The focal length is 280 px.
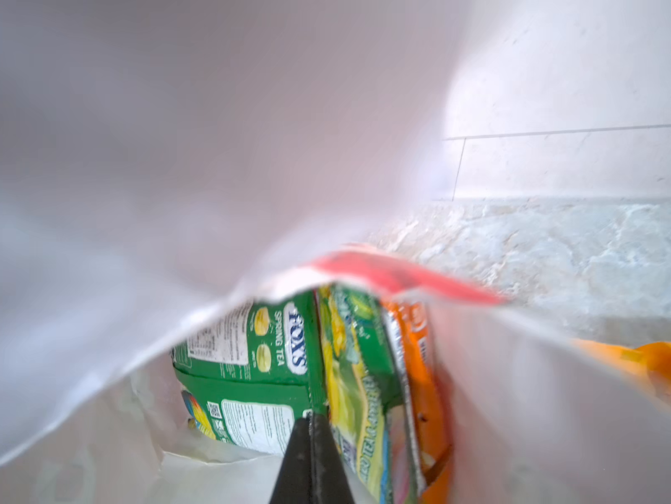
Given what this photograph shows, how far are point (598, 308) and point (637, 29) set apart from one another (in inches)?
9.42

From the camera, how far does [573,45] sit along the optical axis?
311mm

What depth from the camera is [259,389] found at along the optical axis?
184 mm

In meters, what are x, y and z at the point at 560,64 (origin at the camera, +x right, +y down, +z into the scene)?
(0.226, -0.176, 0.322)

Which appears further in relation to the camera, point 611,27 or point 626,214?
point 626,214

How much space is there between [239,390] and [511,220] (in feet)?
1.200

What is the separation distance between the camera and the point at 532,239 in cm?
35.4

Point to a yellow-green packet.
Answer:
[357,362]

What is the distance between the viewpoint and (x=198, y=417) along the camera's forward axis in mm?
203

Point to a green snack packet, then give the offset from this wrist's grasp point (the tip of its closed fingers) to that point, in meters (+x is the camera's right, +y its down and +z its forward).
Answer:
[266, 349], offset (-0.038, 0.005, 0.093)

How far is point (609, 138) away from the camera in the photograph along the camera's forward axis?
14.15 inches

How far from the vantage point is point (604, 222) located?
35.9 centimetres

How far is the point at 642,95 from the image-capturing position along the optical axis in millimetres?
329

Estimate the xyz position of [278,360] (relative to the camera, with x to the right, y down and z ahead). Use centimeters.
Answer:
(-3.9, 6.8, 18.1)

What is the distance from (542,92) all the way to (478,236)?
0.154 metres

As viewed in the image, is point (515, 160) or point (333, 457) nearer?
point (333, 457)

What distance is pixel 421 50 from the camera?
330mm

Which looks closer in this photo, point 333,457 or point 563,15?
point 333,457

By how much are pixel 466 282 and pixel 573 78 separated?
0.223 meters
